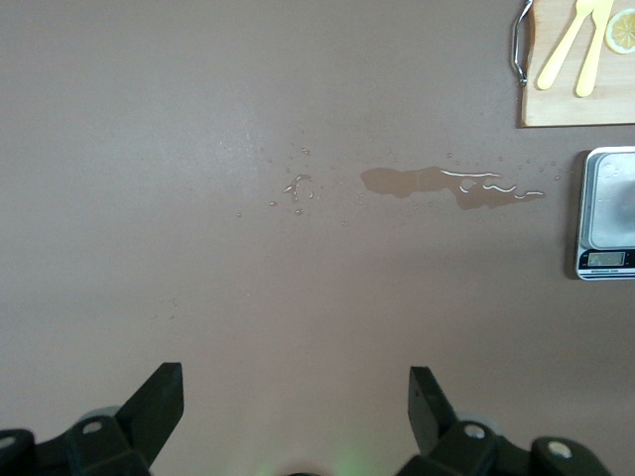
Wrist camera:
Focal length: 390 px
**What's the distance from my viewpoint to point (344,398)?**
Estimated at 26.6 inches.

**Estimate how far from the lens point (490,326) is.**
Somewhere near 25.3 inches.

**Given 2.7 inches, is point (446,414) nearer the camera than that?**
No

